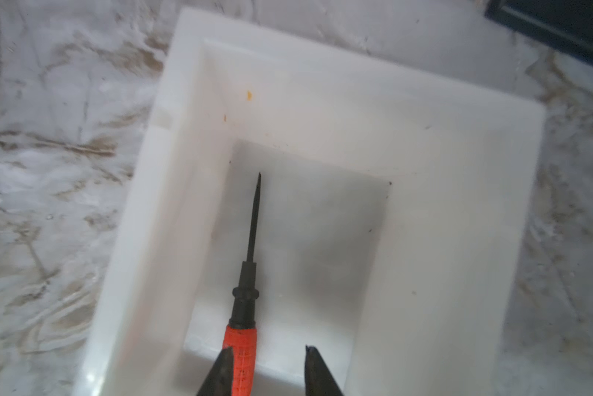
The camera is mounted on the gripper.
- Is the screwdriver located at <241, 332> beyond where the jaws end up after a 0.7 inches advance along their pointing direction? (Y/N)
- Y.
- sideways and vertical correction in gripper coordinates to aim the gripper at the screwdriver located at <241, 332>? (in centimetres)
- Left by 1.6 centimetres, down by 2.3 centimetres.
